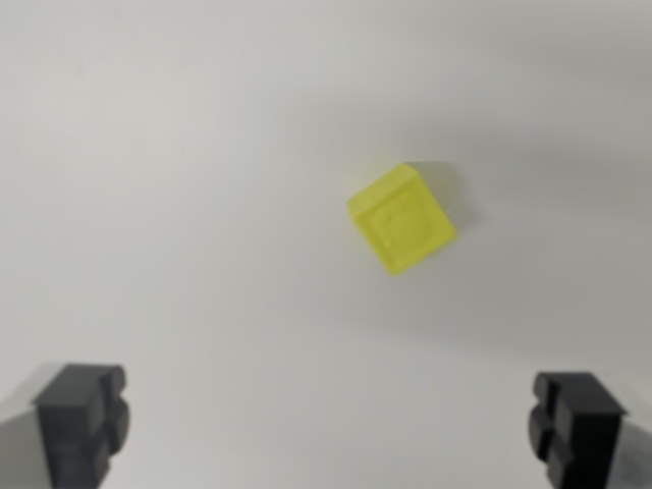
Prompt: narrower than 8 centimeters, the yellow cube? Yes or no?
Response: yes

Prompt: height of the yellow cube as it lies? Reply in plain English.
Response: It stands 4.9 centimeters high.

